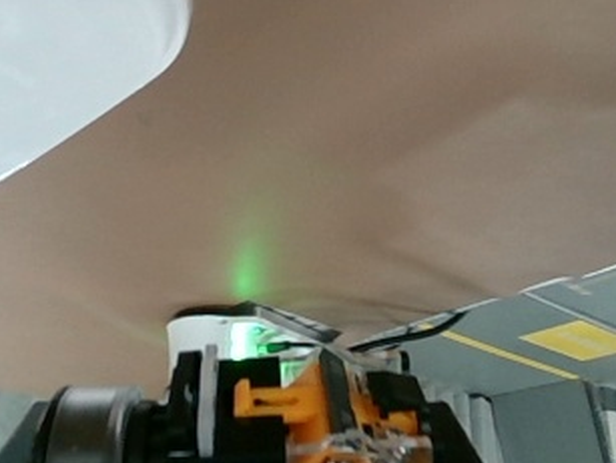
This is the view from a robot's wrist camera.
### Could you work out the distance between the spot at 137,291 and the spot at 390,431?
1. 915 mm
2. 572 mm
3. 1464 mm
1

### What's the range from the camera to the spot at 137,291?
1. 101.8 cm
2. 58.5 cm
1

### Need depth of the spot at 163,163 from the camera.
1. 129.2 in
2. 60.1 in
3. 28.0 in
3

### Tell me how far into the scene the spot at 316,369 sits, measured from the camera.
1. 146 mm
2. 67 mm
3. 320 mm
1

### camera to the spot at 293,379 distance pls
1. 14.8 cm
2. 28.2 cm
1

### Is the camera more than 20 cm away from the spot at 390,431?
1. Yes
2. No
2

